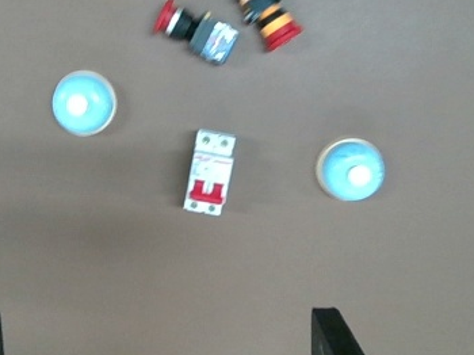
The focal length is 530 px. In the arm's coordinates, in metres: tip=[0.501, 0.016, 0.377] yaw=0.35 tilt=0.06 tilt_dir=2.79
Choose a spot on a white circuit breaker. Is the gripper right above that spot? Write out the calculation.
White circuit breaker: at (211, 174)
Where the gripper would land: (191, 165)
Offset right in the picture: about 0.018 m
Offset up in the picture: about -0.008 m
Picture right, in the arm's axes = (cos(yaw), sin(yaw)) = (cos(0.35), sin(0.35)) = (0.939, 0.343)
Picture up, in the arm's axes = (-sin(yaw), cos(yaw)) = (-0.343, 0.939)
Move = offset right * picture right + offset up * picture up = 0.018 * (0.939, 0.343) + (-0.008) * (-0.343, 0.939) = (0.020, -0.001) m
New position = tip + move = (0.501, 0.016) + (0.020, -0.001) = (0.521, 0.015) m
Distance to move = sqrt(0.020^2 + (-0.001)^2) = 0.02002 m
Lined up (within 0.02 m)? 0.02002 >= 0.02, so no
